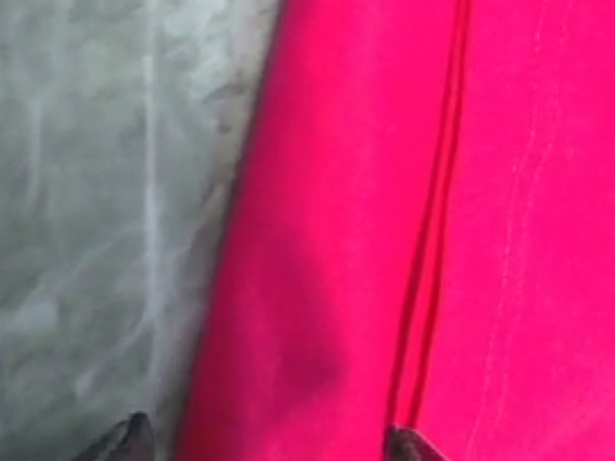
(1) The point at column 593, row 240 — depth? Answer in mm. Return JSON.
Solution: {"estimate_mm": 200}
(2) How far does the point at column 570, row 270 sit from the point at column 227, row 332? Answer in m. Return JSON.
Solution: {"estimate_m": 0.085}
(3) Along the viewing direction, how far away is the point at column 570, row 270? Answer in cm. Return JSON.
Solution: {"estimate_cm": 19.8}
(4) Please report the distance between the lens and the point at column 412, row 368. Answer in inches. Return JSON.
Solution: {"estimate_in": 7.0}
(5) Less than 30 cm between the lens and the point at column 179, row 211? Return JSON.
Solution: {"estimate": true}
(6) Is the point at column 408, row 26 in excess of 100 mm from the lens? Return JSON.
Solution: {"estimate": true}
